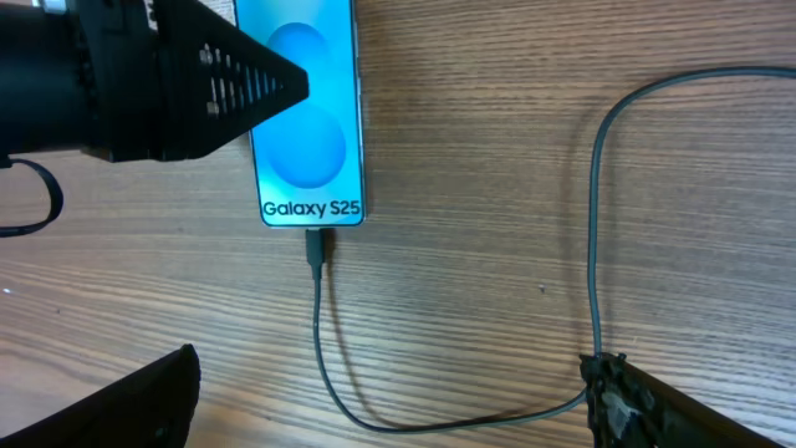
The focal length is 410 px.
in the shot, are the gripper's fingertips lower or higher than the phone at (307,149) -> lower
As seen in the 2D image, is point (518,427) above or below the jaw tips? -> below
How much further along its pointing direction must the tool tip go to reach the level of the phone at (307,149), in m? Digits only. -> 0.174
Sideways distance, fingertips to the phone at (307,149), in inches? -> 2.2 to the left
